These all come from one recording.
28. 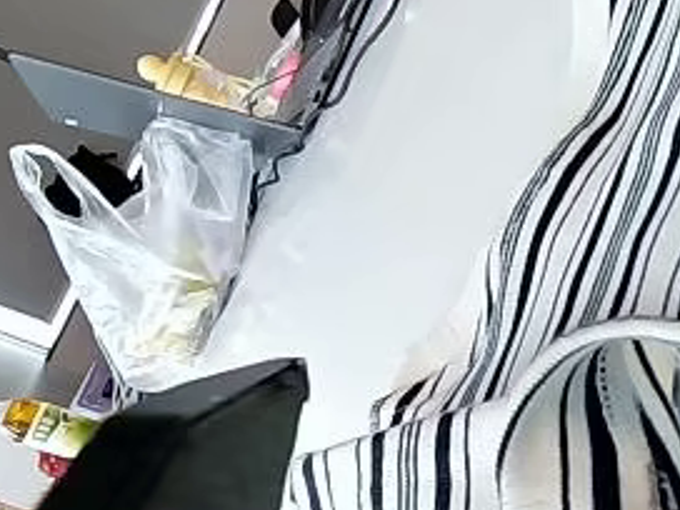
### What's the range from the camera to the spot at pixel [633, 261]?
0.149 m.

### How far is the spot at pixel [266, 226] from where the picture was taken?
0.759 m.

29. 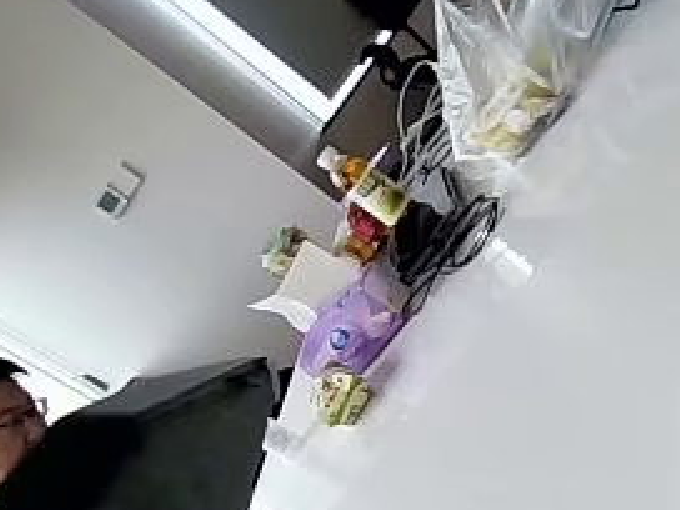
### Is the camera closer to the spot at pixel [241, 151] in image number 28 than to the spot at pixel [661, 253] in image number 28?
Nope.

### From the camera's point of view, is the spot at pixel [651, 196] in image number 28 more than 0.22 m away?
Nope.

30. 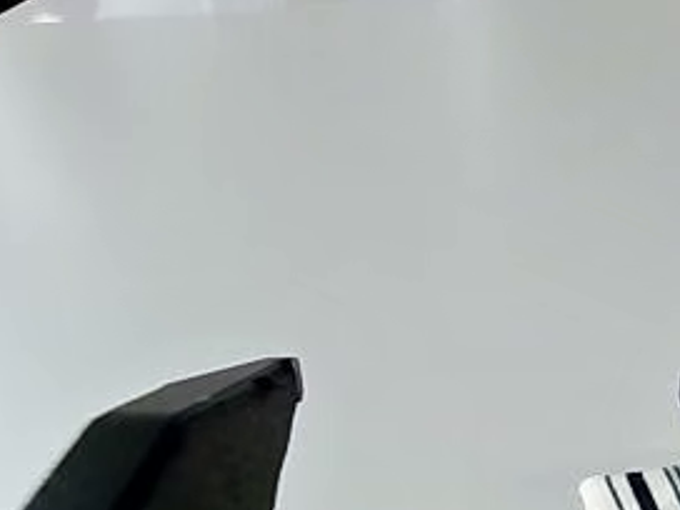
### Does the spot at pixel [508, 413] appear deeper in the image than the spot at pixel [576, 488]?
Yep.

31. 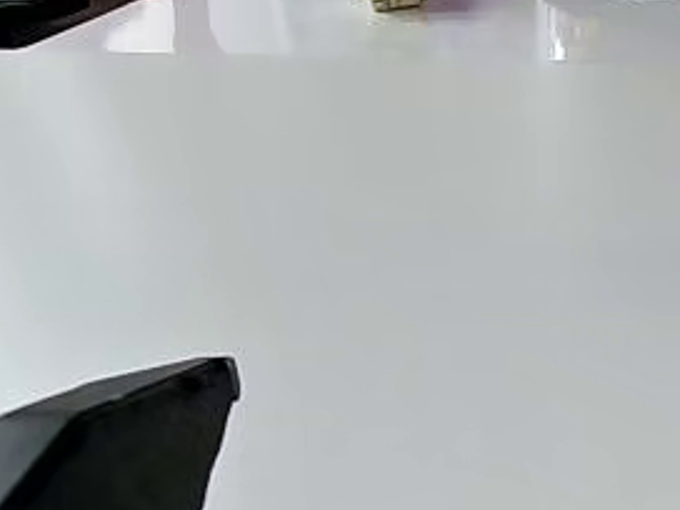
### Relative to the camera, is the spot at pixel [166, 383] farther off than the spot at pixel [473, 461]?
Nope.

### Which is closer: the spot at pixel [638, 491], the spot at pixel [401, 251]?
The spot at pixel [638, 491].

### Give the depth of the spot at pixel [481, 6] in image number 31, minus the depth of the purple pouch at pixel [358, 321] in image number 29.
-0.192 m.

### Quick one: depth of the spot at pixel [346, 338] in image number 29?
0.778 m.

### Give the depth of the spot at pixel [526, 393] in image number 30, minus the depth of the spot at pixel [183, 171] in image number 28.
-0.595 m.

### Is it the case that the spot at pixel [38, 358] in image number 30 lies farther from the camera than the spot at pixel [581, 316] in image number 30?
Yep.

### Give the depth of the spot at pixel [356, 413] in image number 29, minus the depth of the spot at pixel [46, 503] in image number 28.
0.652 m.

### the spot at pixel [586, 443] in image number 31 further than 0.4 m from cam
Nope.

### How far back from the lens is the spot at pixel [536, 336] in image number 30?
0.222 m.

